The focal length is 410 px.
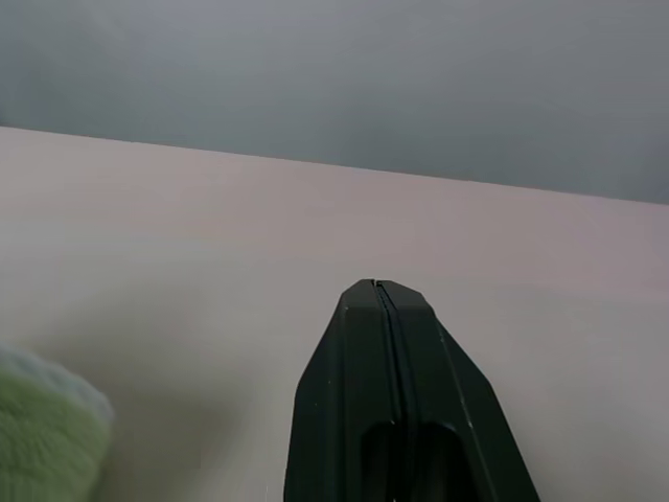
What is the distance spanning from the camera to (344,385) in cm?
6.1

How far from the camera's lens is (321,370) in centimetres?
6.8

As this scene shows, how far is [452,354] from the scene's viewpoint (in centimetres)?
6.7

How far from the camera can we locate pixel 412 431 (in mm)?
58

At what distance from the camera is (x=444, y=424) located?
0.057 metres

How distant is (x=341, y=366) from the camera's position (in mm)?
65

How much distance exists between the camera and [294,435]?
0.199 feet
